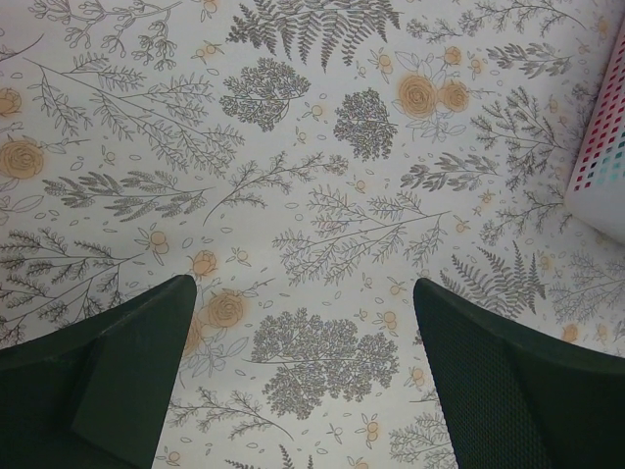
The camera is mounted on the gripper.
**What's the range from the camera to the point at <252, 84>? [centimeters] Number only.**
31

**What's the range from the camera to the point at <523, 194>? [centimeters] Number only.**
38

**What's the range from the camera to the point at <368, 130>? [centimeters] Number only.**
34

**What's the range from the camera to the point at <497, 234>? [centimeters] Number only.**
37

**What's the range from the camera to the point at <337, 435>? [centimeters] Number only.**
32

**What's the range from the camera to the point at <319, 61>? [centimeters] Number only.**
32

